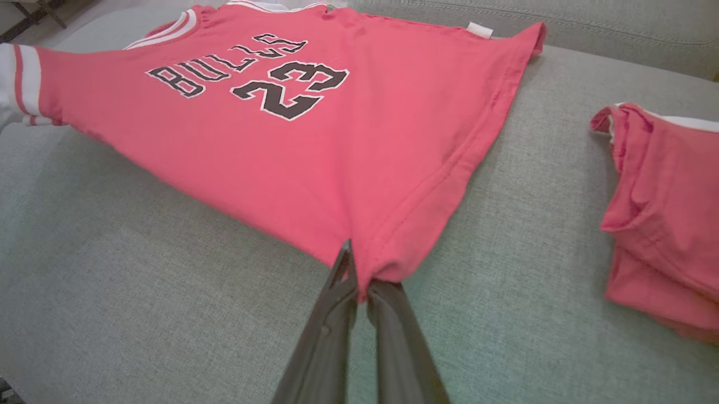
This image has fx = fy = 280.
Prompt: How far does the jersey @ 314,140 lie from the point of view of this shot, in metres? Number only.
Response: 0.198

Prompt: What distance separates the point at 472,283 from the camera, in metres? Number only.
Response: 0.163

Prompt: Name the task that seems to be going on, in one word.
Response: Folding

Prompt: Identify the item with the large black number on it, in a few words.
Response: A red Bulls jersey

Prompt: Would you say the point at 360,170 sits under 0.09 m away from the camera? Reply YES or NO.
Response: NO

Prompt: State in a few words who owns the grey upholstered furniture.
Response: Can't tell from the photo

